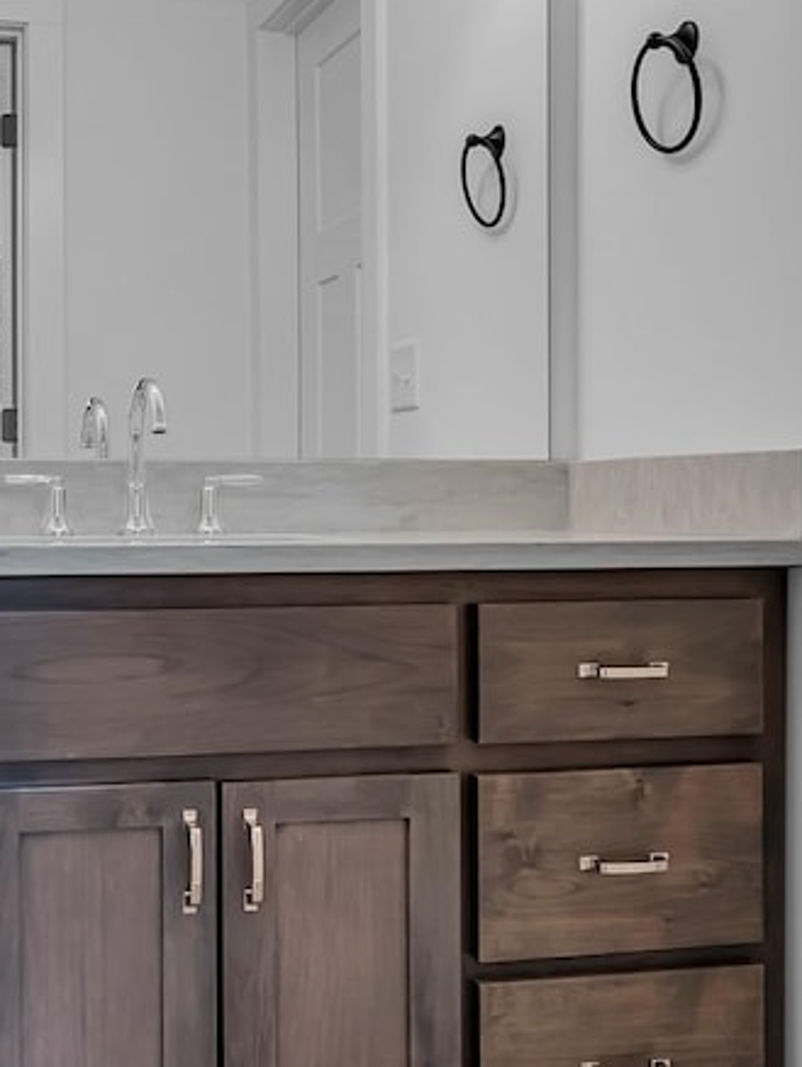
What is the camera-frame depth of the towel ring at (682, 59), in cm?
223.0
